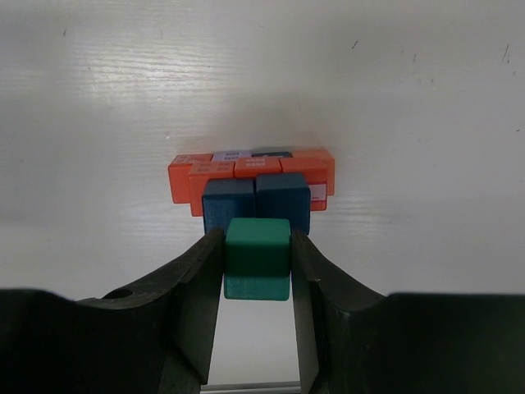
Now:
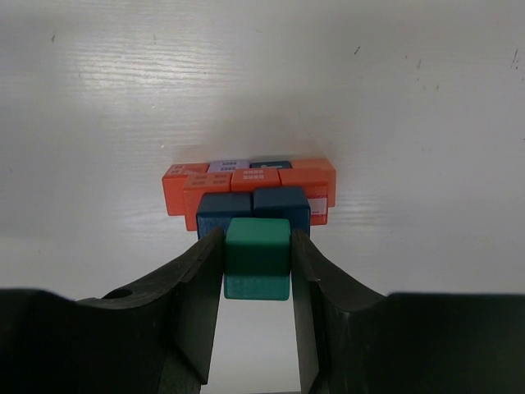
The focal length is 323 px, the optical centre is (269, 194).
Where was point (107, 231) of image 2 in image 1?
[114, 220]
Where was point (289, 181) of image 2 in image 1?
[290, 169]
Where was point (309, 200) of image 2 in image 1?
[309, 186]
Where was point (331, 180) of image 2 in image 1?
[330, 169]
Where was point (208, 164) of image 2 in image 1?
[212, 154]
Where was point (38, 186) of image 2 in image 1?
[47, 176]
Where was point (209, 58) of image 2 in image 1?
[213, 52]
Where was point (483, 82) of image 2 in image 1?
[476, 75]
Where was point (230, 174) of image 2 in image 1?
[233, 162]
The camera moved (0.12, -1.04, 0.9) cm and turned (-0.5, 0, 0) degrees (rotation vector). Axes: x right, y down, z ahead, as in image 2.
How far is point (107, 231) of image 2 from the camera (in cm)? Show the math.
Match in image 1: (114, 220)
Lens distortion: small
With the camera's turn undone = (114, 220) rotated by (0.5, 0, 0) degrees = (114, 217)
Disparity in y = 217 − 231 = -14 px
Pixels from centre = 217 − 194 = 23 px
Depth = (focal length × move down − pixels from centre × move ahead) ÷ disparity = (323 × (-1.04) − 23 × 0.9) ÷ (-14) = (-335.92 − 20.7) ÷ (-14) = -356.62 ÷ (-14) = 25.5 cm
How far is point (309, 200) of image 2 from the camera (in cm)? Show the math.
Match in image 1: (309, 186)
Lens distortion: small
With the camera's turn undone = (309, 186) rotated by (0.5, 0, 0) degrees = (309, 183)
Disparity in y = 183 − 200 = -17 px
Pixels from centre = 183 − 194 = -11 px
Depth = (focal length × move down − pixels from centre × move ahead) ÷ disparity = (323 × (-1.04) − (-11) × 0.9) ÷ (-17) = (-335.92 − (-9.9)) ÷ (-17) = -326.02 ÷ (-17) = 19.2 cm
